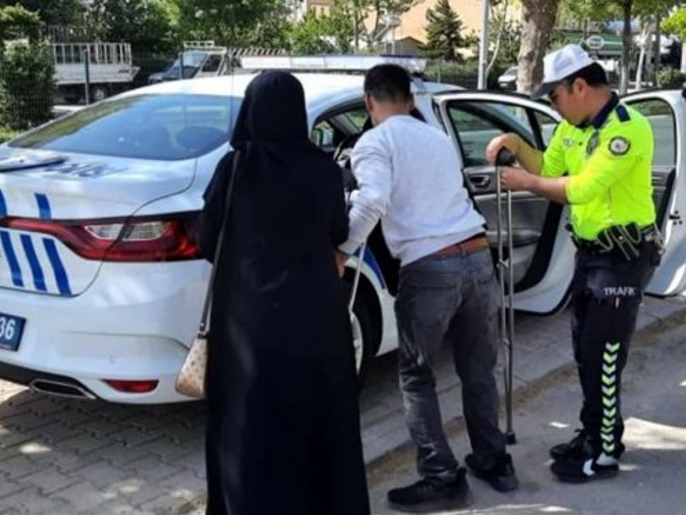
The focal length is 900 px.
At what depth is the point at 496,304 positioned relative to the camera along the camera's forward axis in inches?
137

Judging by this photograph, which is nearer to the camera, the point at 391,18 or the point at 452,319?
the point at 452,319

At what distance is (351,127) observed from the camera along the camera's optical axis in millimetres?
4713

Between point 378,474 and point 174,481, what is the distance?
0.84m

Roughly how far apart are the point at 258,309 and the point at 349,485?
66 cm

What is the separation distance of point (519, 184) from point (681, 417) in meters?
1.70

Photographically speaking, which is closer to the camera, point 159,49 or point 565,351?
point 565,351

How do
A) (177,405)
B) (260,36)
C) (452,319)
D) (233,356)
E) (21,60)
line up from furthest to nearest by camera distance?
(260,36), (21,60), (177,405), (452,319), (233,356)

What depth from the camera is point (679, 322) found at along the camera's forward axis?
6.12 metres

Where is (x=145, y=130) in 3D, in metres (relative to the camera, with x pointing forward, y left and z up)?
(4.25, 0.93, 0.60)

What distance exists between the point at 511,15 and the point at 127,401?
1977 inches

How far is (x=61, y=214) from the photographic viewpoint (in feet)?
11.4

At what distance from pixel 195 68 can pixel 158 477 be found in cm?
2288

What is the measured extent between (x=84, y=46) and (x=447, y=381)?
22.8m

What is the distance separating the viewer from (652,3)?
26141 mm

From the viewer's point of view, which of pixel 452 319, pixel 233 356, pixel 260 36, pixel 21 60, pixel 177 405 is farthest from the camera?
pixel 260 36

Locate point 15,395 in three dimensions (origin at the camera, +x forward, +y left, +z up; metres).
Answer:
(4.45, 1.62, -0.68)

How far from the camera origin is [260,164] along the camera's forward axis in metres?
2.59

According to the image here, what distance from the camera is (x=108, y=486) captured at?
3529 mm

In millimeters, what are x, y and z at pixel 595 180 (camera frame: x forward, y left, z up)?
(3377, -937, 287)

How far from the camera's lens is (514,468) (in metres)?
3.78

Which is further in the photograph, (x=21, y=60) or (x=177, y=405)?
(x=21, y=60)

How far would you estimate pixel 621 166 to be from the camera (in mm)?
3365
